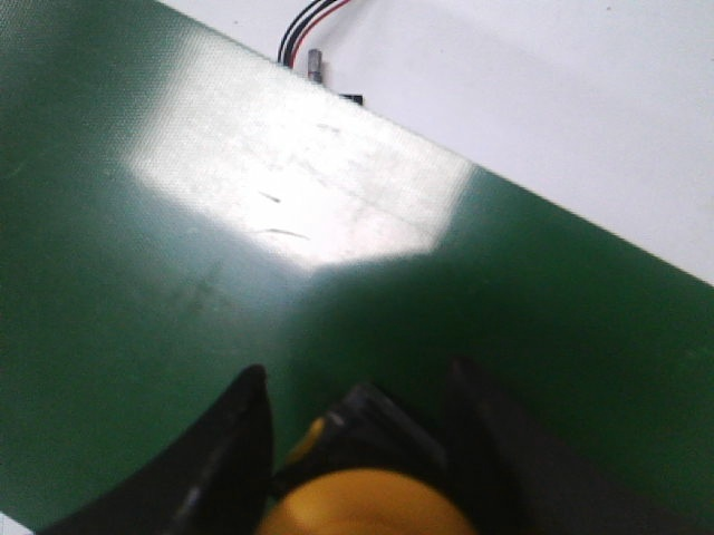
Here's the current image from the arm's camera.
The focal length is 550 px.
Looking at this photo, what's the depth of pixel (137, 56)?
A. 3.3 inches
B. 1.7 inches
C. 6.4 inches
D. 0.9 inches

C. 6.4 inches

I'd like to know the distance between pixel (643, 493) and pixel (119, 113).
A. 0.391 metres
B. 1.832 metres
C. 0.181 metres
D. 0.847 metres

C. 0.181 metres

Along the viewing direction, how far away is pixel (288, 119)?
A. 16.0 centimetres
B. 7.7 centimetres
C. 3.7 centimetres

A. 16.0 centimetres

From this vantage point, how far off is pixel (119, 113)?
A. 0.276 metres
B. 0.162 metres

B. 0.162 metres

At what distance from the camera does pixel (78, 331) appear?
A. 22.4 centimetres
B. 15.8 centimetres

B. 15.8 centimetres

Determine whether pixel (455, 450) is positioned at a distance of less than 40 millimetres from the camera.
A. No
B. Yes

A. No

